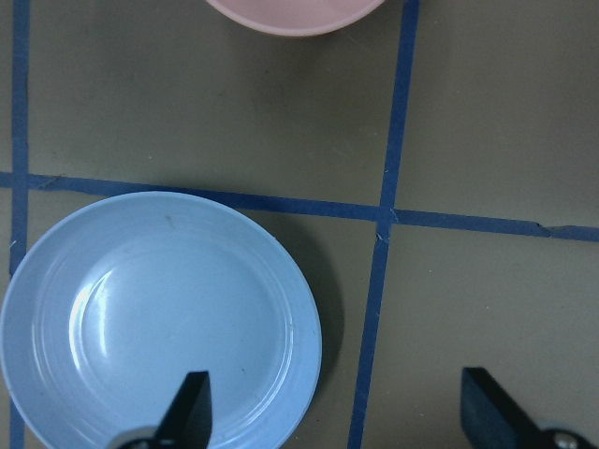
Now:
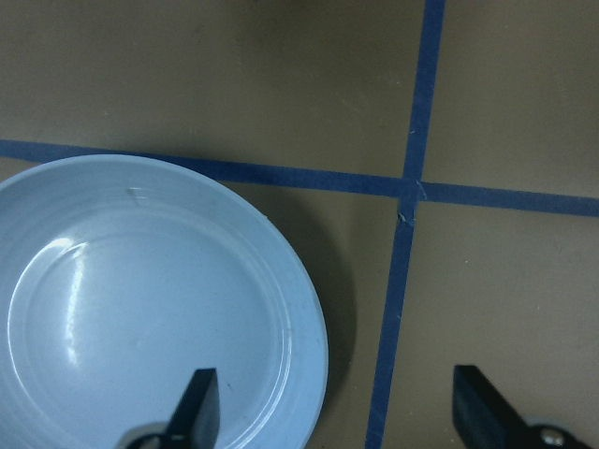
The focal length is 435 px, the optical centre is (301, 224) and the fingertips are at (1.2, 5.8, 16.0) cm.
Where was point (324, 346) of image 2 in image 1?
[319, 337]
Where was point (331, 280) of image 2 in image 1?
[324, 285]
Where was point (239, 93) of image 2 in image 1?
[253, 141]
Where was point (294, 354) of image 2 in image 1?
[295, 344]
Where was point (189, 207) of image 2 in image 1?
[214, 229]
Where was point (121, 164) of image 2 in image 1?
[162, 198]
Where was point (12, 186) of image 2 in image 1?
[80, 215]
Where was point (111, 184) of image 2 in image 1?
[154, 213]
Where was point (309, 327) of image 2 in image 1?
[307, 323]
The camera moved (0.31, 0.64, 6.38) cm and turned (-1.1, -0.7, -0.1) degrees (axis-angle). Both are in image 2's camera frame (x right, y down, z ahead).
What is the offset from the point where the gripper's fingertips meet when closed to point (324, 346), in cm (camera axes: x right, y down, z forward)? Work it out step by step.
Same point in image 1: (319, 337)
Lens distortion: small
With the camera's turn undone = (319, 337) rotated by (1.1, 0.7, 0.1) degrees = (324, 328)
Disparity in y = 328 - 346 = -18 px
Pixels from centre = 328 - 224 = 104 px
Depth = (focal length * move down - pixels from centre * move ahead) / disparity = (435 * 0.64 - 104 * 6.38) / (-18) = (278.4 - 663.52) / (-18) = -385.12 / (-18) = 21.4 cm
Right of the camera = (x - centre x) * depth / focal length = (324 - 301) * 21.4 / 435 = 1.1 cm
Down from the camera = (y - centre y) * depth / focal length = (346 - 224) * 21.4 / 435 = 6.0 cm
Offset = (right, down, depth) - fingertips = (1.1, 6.0, 21.4) - (1.2, 5.8, 16.0) = (-0.1, 0.2, 5.4) cm
If I closed now, would that point be between the fingertips? no
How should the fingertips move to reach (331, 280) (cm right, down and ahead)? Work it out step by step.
Same point in image 1: (324, 285)
Lens distortion: small
With the camera's turn undone = (324, 285) rotated by (1.1, 0.7, 0.1) degrees = (329, 277)
Disparity in y = 277 - 280 = -3 px, too small to triangulate
Depth: about 23.3 cm
Right of the camera = (x - centre x) * depth / focal length = (331 - 301) * 23.3 / 435 = 1.6 cm
Down from the camera = (y - centre y) * depth / focal length = (280 - 224) * 23.3 / 435 = 3.0 cm
Offset = (right, down, depth) - fingertips = (1.6, 3.0, 23.3) - (1.2, 5.8, 16.0) = (0.4, -2.8, 7.3) cm
If I closed now, would that point be between the fingertips? no
